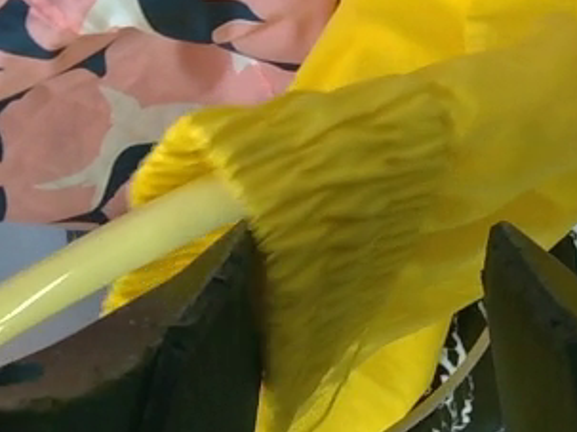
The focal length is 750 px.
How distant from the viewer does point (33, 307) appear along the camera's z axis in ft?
0.471

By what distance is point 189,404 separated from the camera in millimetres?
92

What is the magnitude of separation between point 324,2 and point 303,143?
24.3cm

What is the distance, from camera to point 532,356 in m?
0.099

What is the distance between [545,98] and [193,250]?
9.1 centimetres

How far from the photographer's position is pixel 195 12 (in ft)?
1.199

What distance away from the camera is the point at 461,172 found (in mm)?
164

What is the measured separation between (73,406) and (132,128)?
44.0cm

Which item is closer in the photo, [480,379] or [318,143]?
[318,143]

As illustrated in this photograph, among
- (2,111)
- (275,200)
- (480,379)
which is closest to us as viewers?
(275,200)

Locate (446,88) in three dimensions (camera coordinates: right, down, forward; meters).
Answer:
(0.034, -0.028, 0.159)

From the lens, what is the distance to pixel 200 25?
372 millimetres

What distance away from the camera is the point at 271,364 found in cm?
15.1

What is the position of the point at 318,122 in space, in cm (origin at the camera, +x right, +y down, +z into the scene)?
(0.6, -1.8, 14.1)

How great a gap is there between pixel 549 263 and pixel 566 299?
1.8 centimetres

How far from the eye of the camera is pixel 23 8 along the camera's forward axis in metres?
0.369

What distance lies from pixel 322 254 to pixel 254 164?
26 millimetres

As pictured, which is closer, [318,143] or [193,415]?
[193,415]

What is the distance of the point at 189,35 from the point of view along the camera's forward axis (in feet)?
1.238

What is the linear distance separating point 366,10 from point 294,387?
0.610 feet

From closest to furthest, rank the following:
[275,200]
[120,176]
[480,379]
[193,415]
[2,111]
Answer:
[193,415]
[275,200]
[480,379]
[2,111]
[120,176]

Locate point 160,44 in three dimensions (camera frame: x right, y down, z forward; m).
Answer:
(-0.072, -0.098, 0.430)
